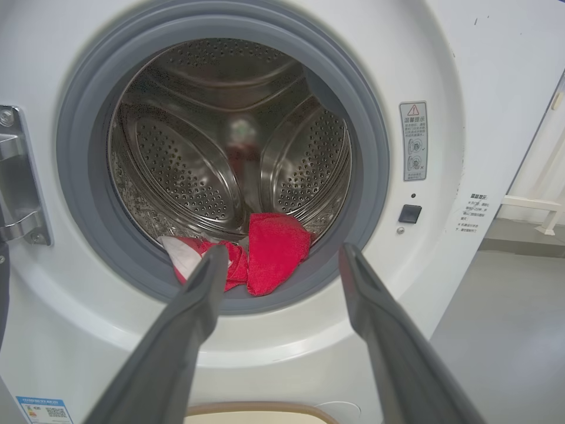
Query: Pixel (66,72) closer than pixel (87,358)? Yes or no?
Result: Yes
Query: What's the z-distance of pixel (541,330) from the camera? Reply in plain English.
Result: Pixel (541,330) sits about 889 mm away.
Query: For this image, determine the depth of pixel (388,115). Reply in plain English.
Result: Roughly 284 mm from the viewpoint.
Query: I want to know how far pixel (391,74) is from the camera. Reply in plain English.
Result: The camera is 267 mm from pixel (391,74).
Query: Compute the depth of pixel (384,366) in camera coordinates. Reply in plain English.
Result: It's roughly 64 mm from the lens.
